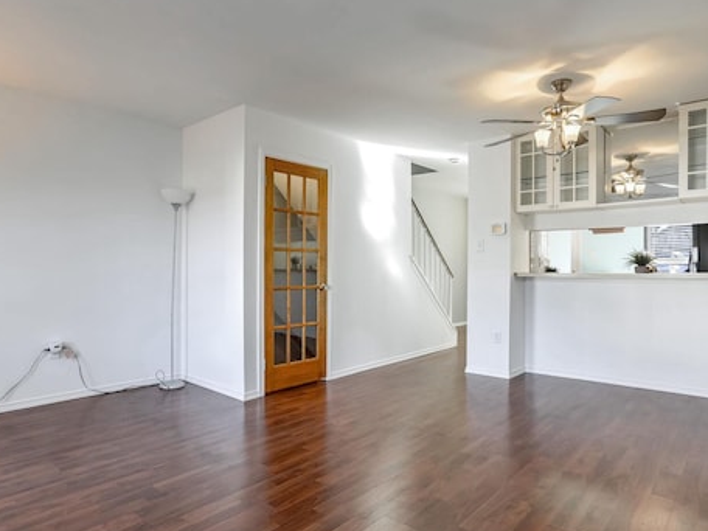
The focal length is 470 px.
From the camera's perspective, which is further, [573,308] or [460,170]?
[460,170]

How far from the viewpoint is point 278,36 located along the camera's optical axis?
112 inches

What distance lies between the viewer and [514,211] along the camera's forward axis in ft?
16.1

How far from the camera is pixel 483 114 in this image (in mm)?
4203

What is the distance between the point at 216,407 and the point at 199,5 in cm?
295

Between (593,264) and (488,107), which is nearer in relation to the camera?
(488,107)

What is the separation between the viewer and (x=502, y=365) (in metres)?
4.90

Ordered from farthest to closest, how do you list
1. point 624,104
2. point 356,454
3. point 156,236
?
point 156,236 → point 624,104 → point 356,454

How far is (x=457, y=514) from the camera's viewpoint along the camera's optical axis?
2235mm

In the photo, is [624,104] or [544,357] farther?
[544,357]

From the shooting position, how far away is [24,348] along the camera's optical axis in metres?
3.85

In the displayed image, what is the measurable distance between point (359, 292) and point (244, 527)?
324 centimetres

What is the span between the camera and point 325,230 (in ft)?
15.7

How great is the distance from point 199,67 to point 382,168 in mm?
2668

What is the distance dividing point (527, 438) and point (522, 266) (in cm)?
227

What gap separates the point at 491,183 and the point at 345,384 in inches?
101

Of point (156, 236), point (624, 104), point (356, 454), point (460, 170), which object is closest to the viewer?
point (356, 454)

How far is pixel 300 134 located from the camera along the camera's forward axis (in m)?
4.58

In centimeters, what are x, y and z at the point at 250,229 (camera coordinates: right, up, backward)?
(-92, 33, -417)

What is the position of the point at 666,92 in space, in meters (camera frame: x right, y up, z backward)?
(2.45, 1.36, -3.67)

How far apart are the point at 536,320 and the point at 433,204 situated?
12.9 ft

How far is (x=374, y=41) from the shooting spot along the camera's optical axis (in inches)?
113

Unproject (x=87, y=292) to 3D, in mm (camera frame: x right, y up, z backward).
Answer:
(-2382, -241, -4203)
